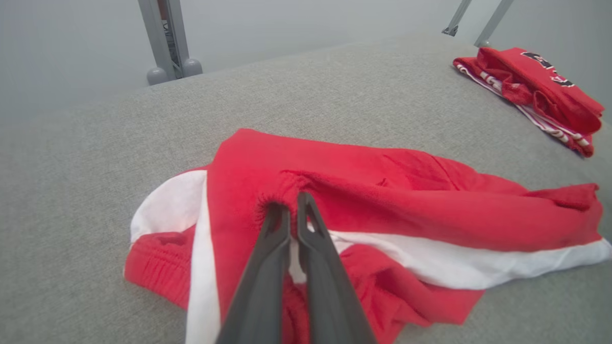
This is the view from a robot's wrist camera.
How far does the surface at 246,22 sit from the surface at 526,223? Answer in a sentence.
It comes to 607 mm.
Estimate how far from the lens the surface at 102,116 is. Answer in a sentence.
The depth is 231 mm.
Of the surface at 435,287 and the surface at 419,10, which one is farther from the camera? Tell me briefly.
The surface at 419,10.
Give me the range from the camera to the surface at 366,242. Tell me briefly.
Roughly 134 mm.
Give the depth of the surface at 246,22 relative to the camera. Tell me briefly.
559 mm or so.
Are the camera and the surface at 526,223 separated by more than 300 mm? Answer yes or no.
no
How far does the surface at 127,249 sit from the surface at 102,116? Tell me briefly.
roughly 156 mm
